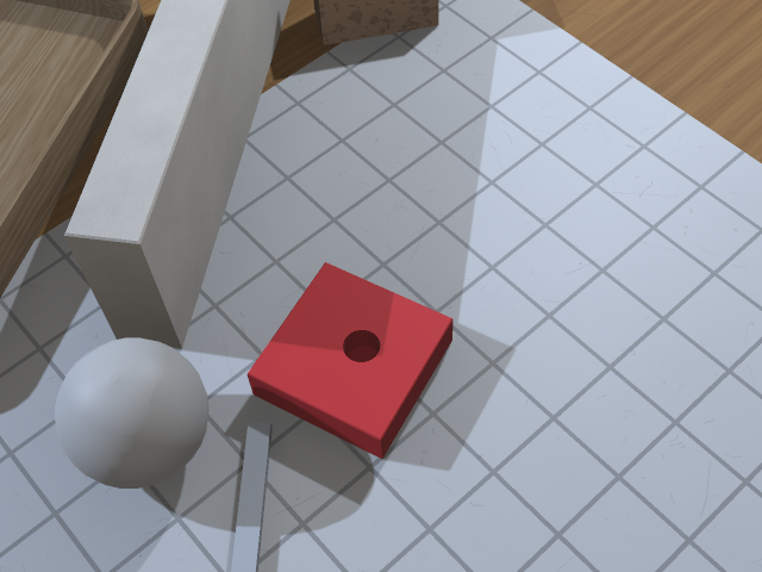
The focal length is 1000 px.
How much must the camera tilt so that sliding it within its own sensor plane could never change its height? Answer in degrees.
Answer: 33 deg
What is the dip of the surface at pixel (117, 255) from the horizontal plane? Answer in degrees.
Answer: 90 deg
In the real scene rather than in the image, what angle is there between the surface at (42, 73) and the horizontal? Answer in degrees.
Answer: 0 deg
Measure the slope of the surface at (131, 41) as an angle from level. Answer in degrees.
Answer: 90 deg
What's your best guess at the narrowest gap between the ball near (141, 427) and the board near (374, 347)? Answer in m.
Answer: 0.02 m
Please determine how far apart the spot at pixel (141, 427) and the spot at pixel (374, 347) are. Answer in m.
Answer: 0.11 m
